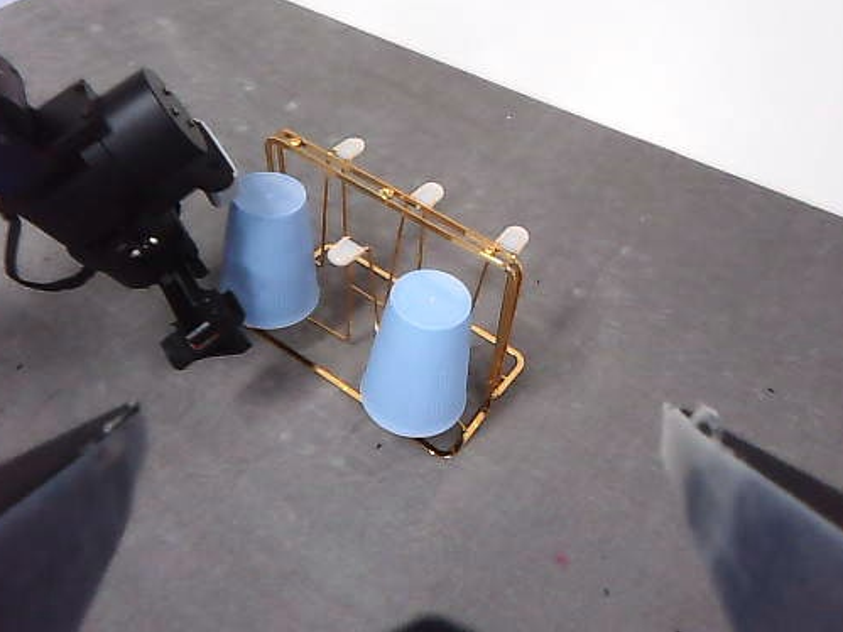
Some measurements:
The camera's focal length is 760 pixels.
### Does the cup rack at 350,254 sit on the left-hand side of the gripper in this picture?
Yes.

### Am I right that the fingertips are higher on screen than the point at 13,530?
Yes.

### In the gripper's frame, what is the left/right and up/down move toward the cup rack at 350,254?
To center the cup rack at 350,254 on the tool axis, the gripper moves 5.2 centimetres left and 11.3 centimetres down.

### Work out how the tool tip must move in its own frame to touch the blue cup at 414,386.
It's 0.4 centimetres left, 18.8 centimetres down and 34.9 centimetres forward.

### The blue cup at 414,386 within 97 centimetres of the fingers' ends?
Yes.

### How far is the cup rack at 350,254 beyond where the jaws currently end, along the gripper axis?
41.1 centimetres or so.

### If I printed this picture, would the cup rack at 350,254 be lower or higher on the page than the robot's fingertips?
In the picture, the cup rack at 350,254 appears higher than the robot's fingertips.

